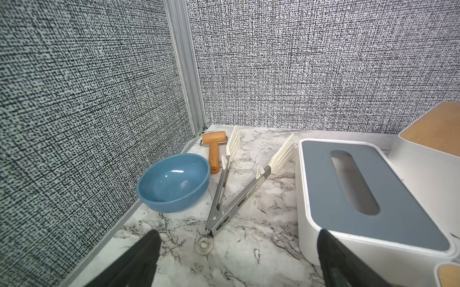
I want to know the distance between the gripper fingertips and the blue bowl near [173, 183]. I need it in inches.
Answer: 9.0
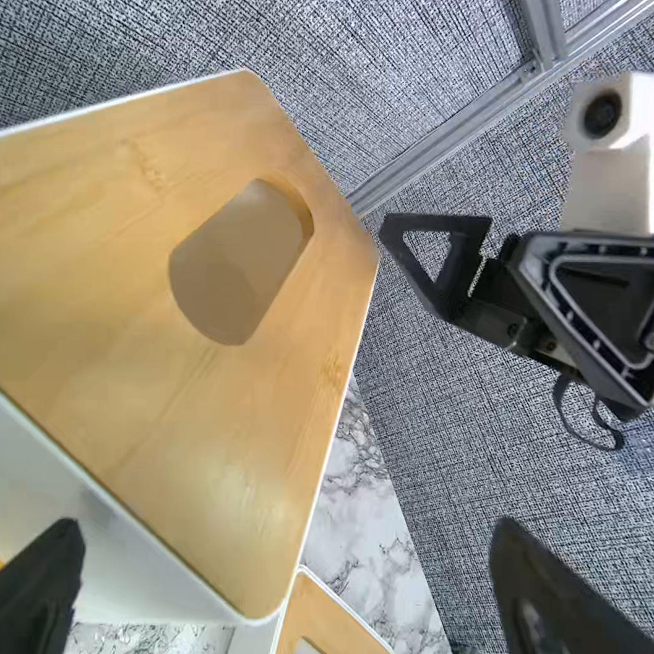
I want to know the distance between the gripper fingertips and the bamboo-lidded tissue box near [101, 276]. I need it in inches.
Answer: 2.9
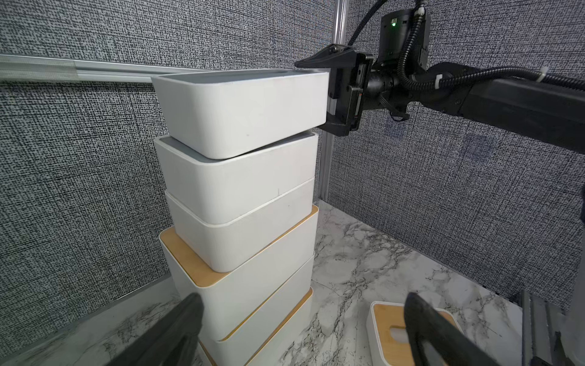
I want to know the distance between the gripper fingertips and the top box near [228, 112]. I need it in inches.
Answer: 5.9
